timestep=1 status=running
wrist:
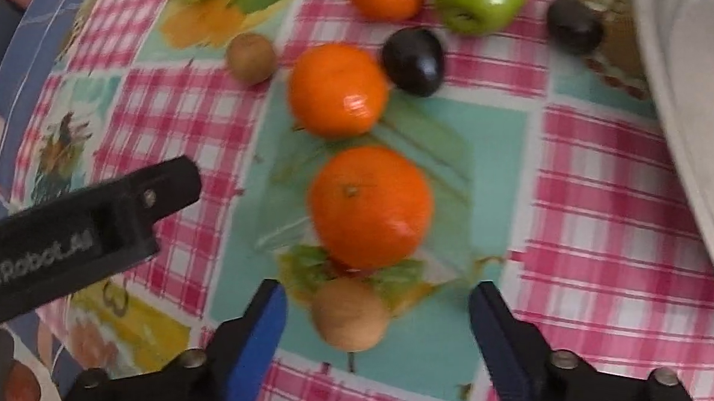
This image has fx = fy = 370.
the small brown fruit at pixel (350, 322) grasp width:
2.5 centimeters
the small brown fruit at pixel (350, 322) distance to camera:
11.0 centimeters
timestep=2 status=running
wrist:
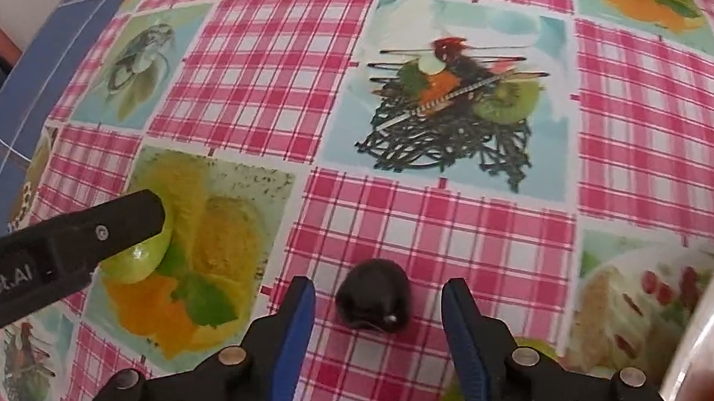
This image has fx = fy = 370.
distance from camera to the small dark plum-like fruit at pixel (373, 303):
12.3 centimeters
